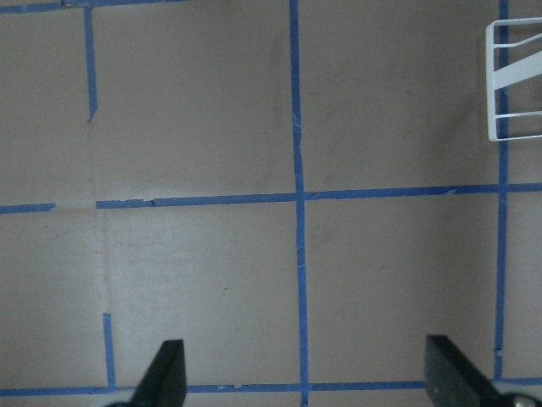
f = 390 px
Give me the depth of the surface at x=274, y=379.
roughly 49.4 cm
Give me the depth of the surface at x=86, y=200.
roughly 48.3 cm
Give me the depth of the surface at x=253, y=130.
roughly 46.6 cm
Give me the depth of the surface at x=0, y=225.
roughly 49.1 cm
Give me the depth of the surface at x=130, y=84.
roughly 46.7 cm
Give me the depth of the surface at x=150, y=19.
roughly 45.9 cm
